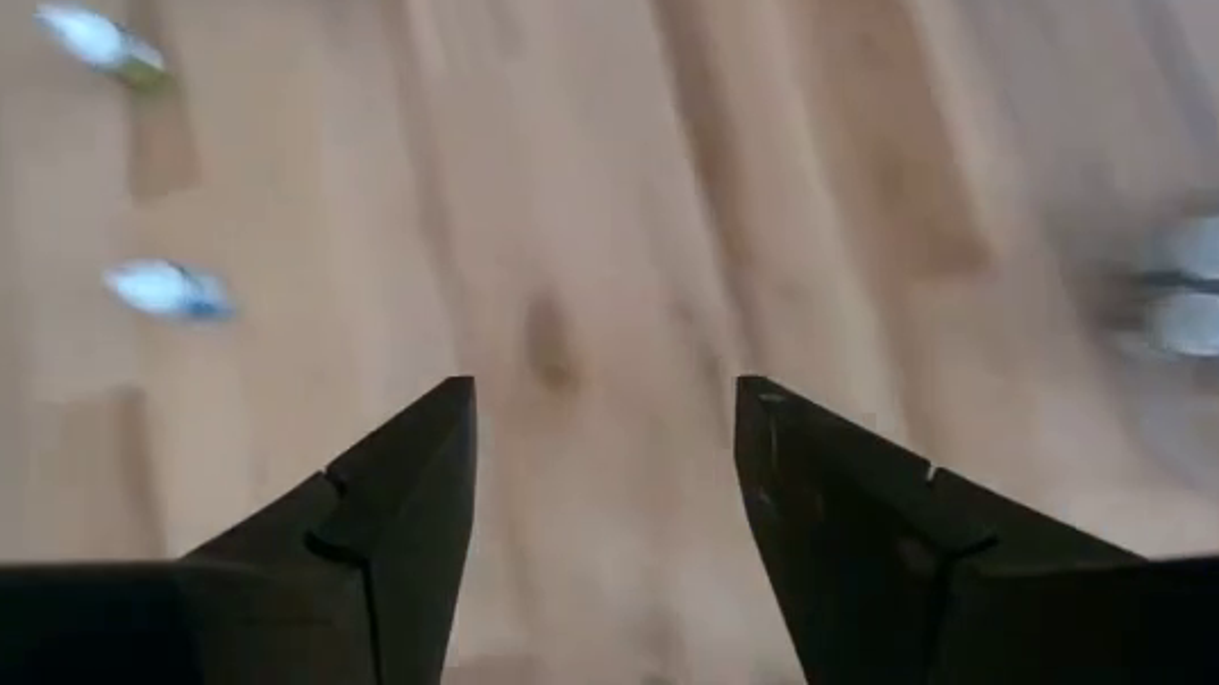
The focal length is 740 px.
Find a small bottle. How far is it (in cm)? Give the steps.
Position in the image: (85, 30)
Endpoints: (37, 10), (166, 77)
Span in pixels = sqrt((166 - 37)^2 + (77 - 10)^2) = 145 px
True span ≈ 5.0 cm
Distance = focal length * true span / span in pixels = 740 * 5.0 / 145 = 25.5 cm
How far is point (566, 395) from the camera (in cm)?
26.1
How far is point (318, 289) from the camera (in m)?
0.28
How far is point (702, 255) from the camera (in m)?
0.26
